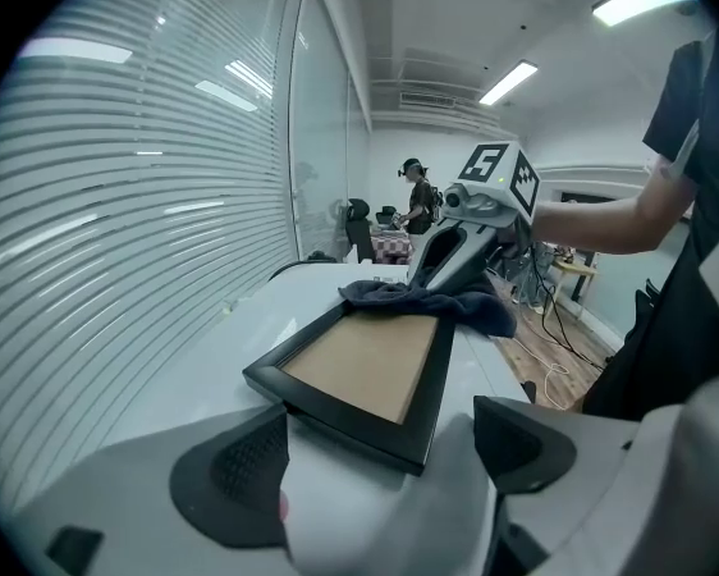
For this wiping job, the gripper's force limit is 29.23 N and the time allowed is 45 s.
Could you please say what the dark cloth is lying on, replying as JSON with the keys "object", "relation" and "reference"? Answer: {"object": "dark cloth", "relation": "on", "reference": "picture frame"}
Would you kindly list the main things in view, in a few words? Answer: Frame, cloth, white table, grippers, blinds, people, ceiling lights, cables
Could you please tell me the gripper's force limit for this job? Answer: 29.23 N
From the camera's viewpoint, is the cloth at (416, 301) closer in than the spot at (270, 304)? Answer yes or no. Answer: Yes
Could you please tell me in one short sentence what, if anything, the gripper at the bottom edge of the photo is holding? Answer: The gripper at the bottom edge is open and holding nothing.
